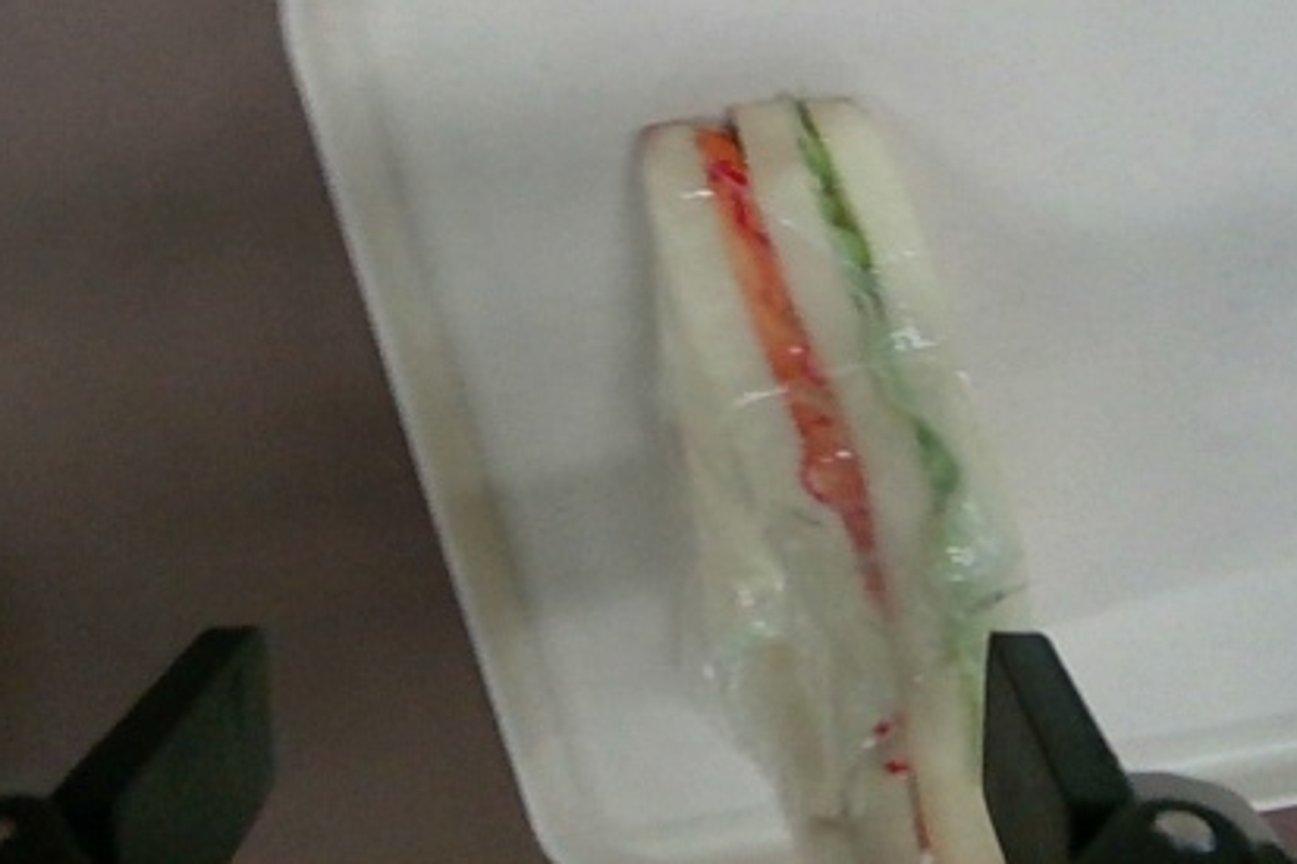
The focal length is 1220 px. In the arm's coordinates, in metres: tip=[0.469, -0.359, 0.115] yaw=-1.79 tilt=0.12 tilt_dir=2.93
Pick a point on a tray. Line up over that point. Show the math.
Tray: pixel (1273, 4)
Going straight down, the gripper lands at: (663, 402)
Offset right in the picture ≈ 0.128 m
Offset up in the picture ≈ 0.075 m
Picture right, in the arm's axes = (cos(yaw), sin(yaw)) = (cos(-1.79), sin(-1.79)) = (-0.217, -0.976)
Picture up, in the arm's axes = (-sin(yaw), cos(yaw)) = (0.976, -0.217)
Move = offset right × picture right + offset up × picture up = 0.128 × (-0.217, -0.976) + 0.075 × (0.976, -0.217) = (0.045, -0.141) m
Target = tip + move = (0.469, -0.359) + (0.045, -0.141) = (0.514, -0.500) m
Length of the move = √(0.045² + (-0.141)²) = 0.148 m
Lined up to begin with (within 0.02 m)? 0.148 ≥ 0.02, so no
